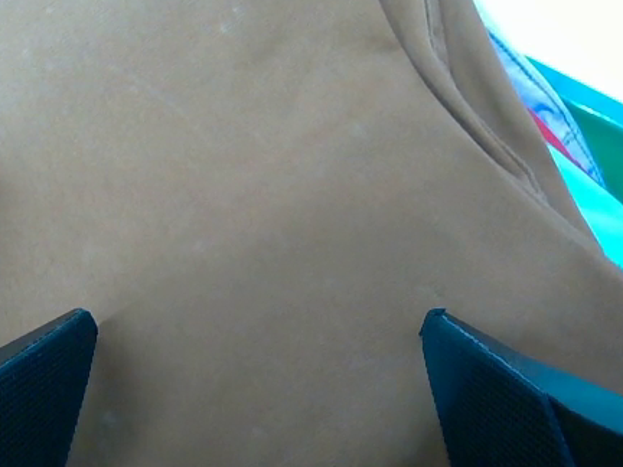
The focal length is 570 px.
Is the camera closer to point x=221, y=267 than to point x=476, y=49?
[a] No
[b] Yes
[b]
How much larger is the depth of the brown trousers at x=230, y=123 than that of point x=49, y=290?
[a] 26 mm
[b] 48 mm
[a]
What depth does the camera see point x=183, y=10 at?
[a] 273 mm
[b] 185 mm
[b]
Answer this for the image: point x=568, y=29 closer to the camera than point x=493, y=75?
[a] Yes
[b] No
[b]
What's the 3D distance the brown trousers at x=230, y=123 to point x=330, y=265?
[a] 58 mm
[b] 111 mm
[a]
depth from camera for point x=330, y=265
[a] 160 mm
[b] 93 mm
[a]
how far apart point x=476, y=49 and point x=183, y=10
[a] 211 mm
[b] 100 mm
[b]
